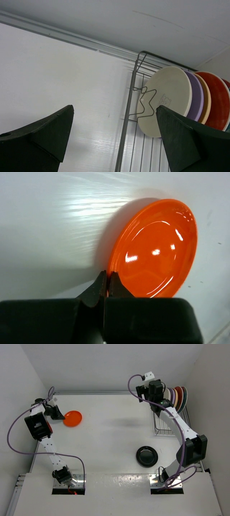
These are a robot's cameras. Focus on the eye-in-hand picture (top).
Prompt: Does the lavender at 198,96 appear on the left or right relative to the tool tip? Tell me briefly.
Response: The answer is right.

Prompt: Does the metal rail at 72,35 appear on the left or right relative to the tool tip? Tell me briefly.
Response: The answer is left.

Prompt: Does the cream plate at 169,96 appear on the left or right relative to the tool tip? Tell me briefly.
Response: The answer is right.

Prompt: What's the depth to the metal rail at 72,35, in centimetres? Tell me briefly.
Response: 48.7 cm from the camera.

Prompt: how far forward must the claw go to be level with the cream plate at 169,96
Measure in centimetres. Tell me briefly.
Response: 13.8 cm or so.

